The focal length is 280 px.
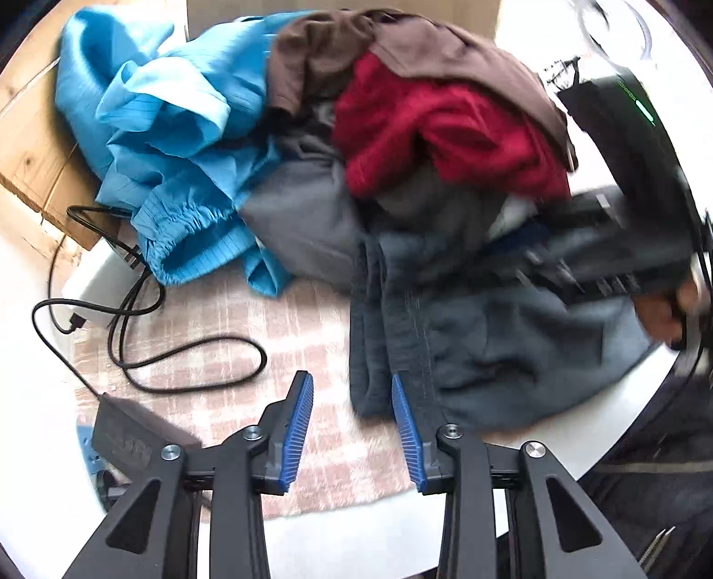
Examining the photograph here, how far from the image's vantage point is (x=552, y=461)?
0.176ft

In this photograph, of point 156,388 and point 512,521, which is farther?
point 156,388

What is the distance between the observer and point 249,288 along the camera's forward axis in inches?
10.48

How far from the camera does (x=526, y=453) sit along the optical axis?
59mm

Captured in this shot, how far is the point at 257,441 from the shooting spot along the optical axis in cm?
6.8

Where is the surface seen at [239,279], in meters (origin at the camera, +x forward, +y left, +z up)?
(0.269, 0.118, 0.011)

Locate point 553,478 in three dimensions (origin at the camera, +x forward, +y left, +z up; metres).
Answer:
(0.048, -0.053, -0.050)

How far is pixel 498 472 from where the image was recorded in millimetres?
59

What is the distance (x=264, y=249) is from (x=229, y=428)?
16.0 centimetres

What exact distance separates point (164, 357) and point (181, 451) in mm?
208

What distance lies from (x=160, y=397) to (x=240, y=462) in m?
0.215

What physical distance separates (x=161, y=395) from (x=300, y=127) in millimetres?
297

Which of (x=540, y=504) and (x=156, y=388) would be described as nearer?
(x=540, y=504)

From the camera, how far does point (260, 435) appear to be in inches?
2.77

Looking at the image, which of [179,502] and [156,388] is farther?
[156,388]

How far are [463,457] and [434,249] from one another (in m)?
0.155

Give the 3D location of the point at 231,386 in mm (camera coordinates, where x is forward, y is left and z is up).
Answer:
(218, 109, -83)

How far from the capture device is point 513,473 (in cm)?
5.8

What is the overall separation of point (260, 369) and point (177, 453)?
0.172m

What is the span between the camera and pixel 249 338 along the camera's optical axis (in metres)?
0.242

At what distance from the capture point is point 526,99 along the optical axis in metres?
0.109
